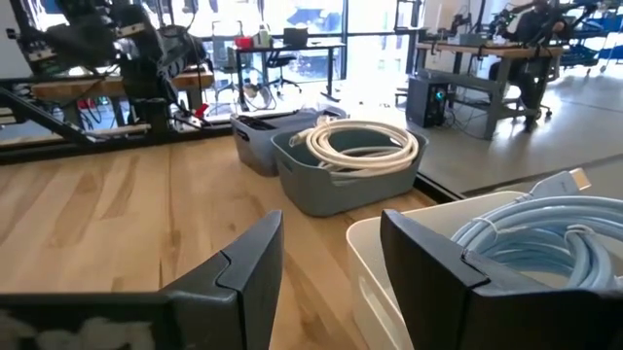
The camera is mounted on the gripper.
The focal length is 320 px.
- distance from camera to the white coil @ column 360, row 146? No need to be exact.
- 0.5 m
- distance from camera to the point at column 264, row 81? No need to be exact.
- 4.0 m
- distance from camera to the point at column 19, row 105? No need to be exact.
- 0.6 m
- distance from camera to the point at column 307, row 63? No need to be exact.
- 4.3 m
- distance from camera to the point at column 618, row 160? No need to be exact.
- 2.7 m
